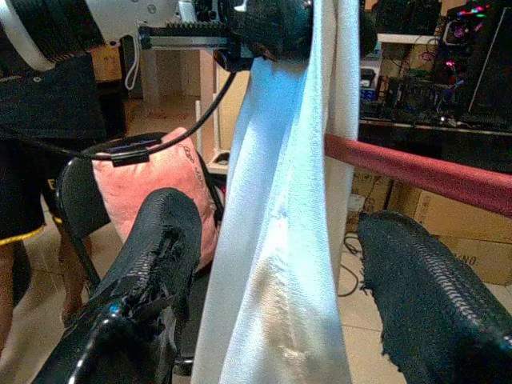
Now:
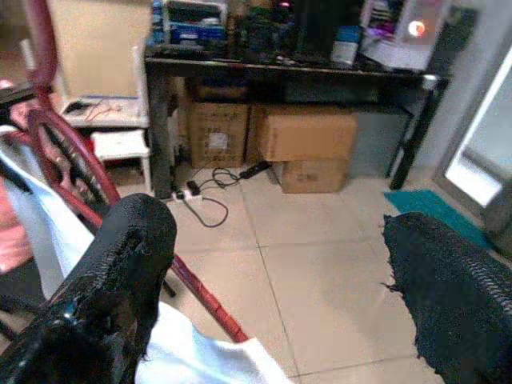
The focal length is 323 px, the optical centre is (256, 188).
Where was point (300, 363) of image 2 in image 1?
out of view
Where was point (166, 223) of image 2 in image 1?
on the gripper
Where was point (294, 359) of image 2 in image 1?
out of view
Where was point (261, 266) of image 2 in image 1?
hidden
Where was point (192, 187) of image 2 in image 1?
hidden
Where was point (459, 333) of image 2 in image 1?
on the gripper
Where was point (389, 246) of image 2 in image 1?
on the gripper
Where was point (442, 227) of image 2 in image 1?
on the gripper
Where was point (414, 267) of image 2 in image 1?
on the gripper
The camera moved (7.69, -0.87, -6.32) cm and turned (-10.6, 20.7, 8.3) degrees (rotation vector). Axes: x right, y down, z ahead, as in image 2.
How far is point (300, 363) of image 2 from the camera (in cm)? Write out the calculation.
In image 1: out of view, so can't triangulate
Depth ≈ 95.7 cm
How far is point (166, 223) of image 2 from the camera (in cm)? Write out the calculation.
In image 1: it moves with the camera, so can't triangulate
Depth ≈ 9.0 cm
